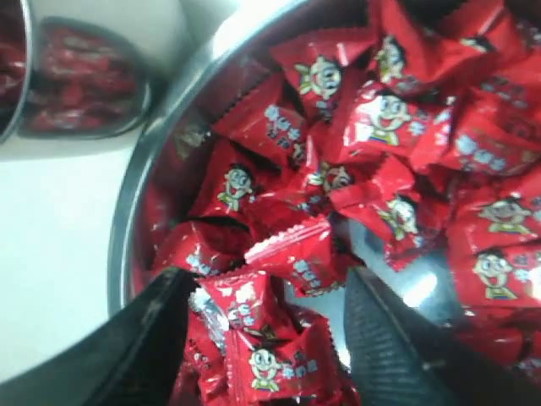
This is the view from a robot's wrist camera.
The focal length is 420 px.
### How far to go forward till I'm level with the red candy near (314, 58) in mm?
22 millimeters

### The red candy near (314, 58) relative to the end effector axis, up/down, as seen from the wrist camera in mm?
Up 64 millimeters

### Where does the red candy near (314, 58) sit laterally compared with the fingertips in mm?
Right 14 millimeters

